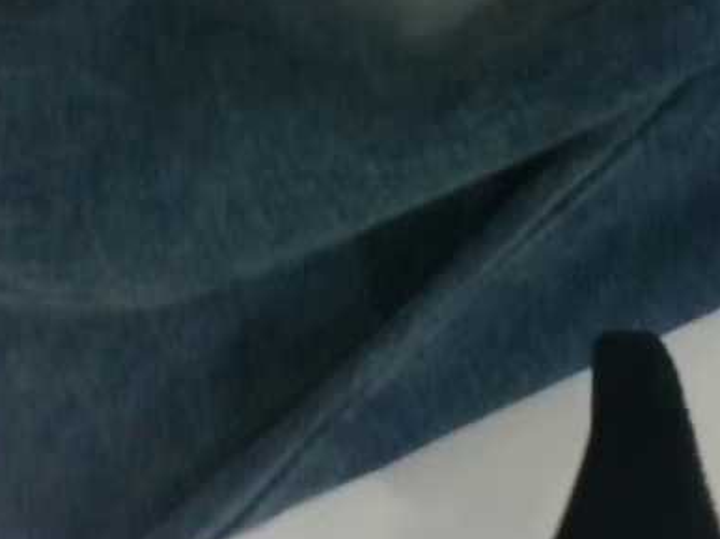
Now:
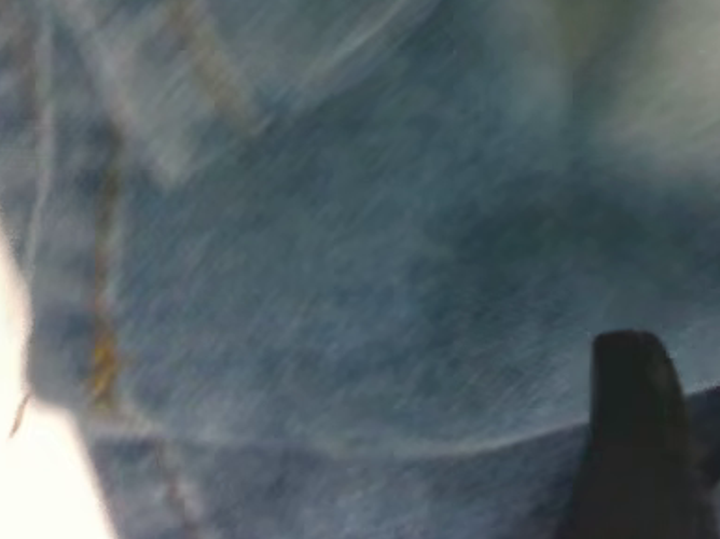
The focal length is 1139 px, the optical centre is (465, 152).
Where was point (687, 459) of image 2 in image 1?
on the gripper
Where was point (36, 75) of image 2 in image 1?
out of view
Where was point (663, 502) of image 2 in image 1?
on the gripper
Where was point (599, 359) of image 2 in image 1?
on the gripper
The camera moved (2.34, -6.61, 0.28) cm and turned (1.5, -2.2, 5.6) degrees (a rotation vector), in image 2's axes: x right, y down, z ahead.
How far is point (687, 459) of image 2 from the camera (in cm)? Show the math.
In image 1: it moves with the camera, so can't triangulate
Depth: about 9.9 cm
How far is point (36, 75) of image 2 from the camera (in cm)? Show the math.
In image 1: out of view, so can't triangulate
Depth: about 19.0 cm
